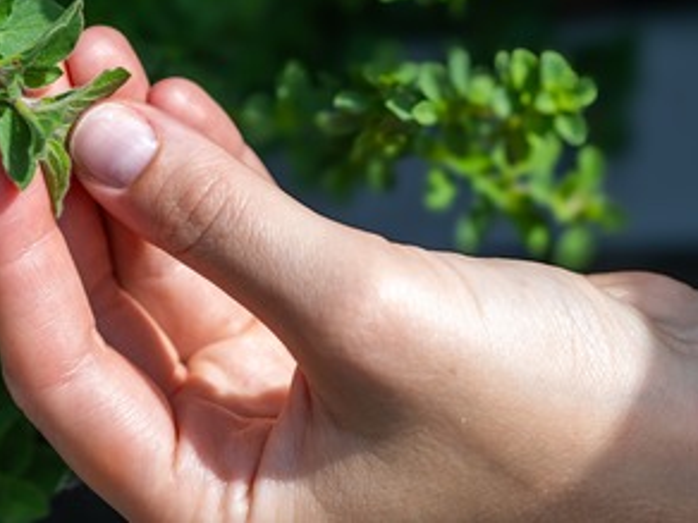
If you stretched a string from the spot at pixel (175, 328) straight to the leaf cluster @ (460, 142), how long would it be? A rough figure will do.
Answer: Roughly 59 mm.
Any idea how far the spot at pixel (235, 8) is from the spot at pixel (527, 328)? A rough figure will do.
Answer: Roughly 121 mm.
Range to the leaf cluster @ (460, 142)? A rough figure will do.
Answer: Roughly 461 mm.
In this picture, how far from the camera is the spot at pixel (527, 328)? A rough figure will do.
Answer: Roughly 419 mm.
